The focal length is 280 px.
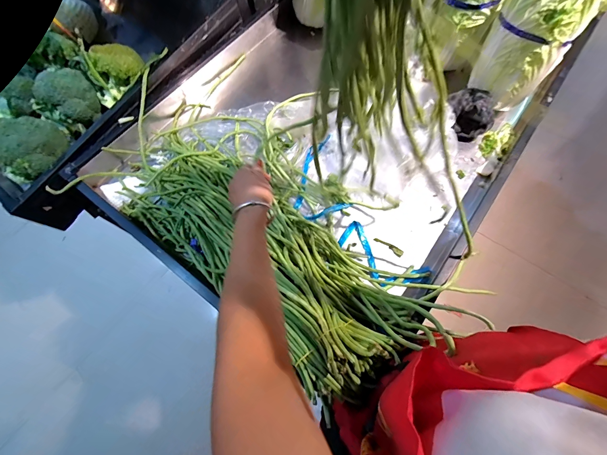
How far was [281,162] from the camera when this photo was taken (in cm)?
68.9

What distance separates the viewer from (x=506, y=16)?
61.0 cm

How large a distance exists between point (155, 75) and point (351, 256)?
2.174ft

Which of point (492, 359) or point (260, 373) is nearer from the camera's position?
point (260, 373)

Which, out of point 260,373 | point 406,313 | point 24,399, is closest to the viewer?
point 260,373

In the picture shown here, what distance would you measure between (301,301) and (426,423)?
0.834ft

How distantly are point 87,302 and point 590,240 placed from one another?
8.623 feet

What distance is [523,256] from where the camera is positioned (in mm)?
1428

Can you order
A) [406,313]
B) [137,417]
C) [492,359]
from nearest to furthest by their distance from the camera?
[492,359]
[406,313]
[137,417]

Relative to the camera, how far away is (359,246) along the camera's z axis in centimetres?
62.2

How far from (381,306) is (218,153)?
20.45 inches

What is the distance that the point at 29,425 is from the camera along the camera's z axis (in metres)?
1.255

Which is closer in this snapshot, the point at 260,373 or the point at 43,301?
the point at 260,373

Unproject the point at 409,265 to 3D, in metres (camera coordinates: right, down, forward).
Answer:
(0.226, 0.082, 0.604)

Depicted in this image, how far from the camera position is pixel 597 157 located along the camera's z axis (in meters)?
1.673

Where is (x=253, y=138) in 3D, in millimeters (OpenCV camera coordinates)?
(-132, -235, 750)

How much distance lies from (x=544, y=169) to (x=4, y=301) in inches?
120.81

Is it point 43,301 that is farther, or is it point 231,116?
point 43,301

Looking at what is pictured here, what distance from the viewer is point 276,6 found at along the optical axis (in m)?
0.864

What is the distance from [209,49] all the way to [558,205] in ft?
6.170

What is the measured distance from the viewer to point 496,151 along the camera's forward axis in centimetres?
69.0

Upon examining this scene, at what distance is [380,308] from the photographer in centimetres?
52.6

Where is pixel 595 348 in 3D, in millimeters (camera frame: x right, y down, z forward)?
(190, 79, 184)
